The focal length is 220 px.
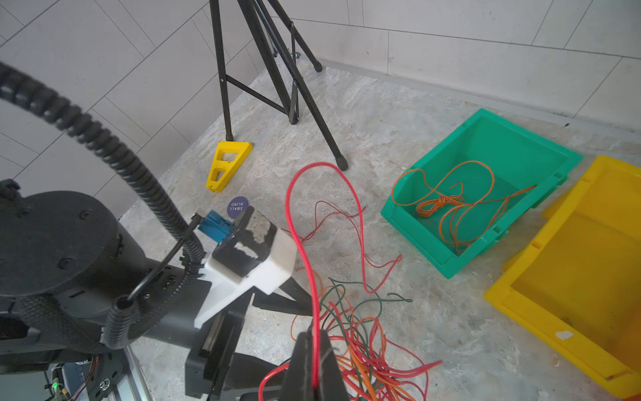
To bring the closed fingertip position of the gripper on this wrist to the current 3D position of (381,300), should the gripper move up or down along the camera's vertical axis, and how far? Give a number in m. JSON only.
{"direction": "down", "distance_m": 0.068}

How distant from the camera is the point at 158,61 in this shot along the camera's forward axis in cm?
56.6

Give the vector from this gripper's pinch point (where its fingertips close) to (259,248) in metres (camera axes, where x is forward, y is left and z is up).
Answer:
(0.043, 0.032, 0.030)

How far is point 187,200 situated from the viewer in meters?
0.541

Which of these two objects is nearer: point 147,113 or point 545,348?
point 545,348

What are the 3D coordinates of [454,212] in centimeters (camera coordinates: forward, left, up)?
(33.6, -21.6, -0.1)

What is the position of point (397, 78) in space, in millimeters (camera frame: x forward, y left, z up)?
(494, -193, 275)

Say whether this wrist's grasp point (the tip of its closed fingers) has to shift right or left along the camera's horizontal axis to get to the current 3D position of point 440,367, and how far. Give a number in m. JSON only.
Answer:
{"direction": "right", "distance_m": 0.158}

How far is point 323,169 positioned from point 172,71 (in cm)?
49.6

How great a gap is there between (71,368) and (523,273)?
756 millimetres

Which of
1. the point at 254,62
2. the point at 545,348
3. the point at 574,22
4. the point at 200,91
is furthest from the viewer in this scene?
the point at 254,62

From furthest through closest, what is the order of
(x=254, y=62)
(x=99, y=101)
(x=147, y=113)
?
(x=254, y=62)
(x=147, y=113)
(x=99, y=101)

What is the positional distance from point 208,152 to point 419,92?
52.0 cm

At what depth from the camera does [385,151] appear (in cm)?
42.6

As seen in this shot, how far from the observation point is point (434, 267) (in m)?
0.319

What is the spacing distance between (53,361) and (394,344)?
0.559 meters

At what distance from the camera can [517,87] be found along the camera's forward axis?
0.374 meters

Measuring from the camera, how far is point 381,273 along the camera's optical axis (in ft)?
1.107

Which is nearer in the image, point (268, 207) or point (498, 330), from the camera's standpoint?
point (498, 330)

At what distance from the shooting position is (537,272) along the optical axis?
0.280 meters

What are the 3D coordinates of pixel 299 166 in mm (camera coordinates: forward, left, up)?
(476, 24, 89)

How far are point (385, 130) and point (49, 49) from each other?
679mm

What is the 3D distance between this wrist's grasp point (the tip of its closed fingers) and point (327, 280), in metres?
0.269

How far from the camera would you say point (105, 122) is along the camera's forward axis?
0.547 metres

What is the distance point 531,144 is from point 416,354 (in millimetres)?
284

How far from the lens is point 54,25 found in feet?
1.425

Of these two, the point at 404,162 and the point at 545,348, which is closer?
the point at 545,348
